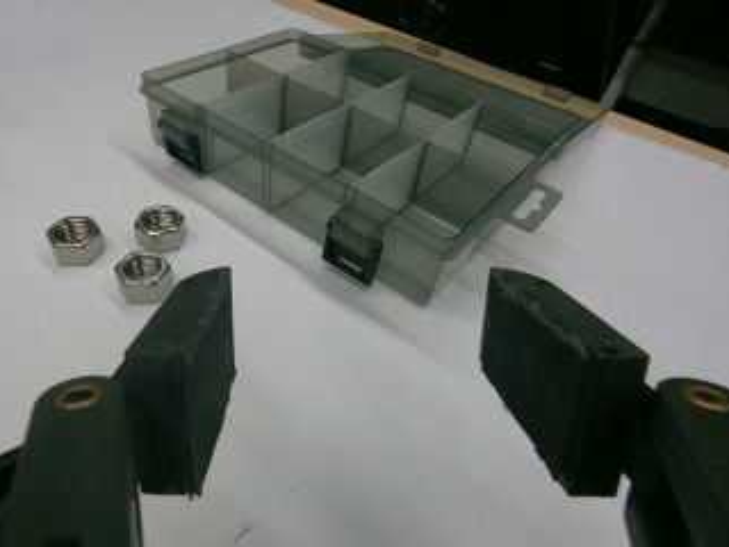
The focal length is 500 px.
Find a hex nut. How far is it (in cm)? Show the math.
Location: (160, 222)
Endpoints: (135, 229), (185, 229)
Size in the image = 185 - 135 = 50 px
True size ≈ 2.2 cm
Distance from the camera = focal length × true size / size in the image = 500 × 2.2 / 50 = 22.0 cm
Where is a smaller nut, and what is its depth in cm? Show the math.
Location: (76, 240)
Endpoints: (53, 250), (99, 231)
Size in the image = √((99 - 53)² + (250 - 231)²) = 50 px
True size ≈ 2.1 cm
Distance from the camera = focal length × true size / size in the image = 500 × 2.1 / 50 = 21.0 cm
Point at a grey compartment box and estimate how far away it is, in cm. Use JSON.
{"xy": [367, 190], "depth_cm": 22.6}
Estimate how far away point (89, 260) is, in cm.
22.2
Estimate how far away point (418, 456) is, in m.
0.17
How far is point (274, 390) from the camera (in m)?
0.19
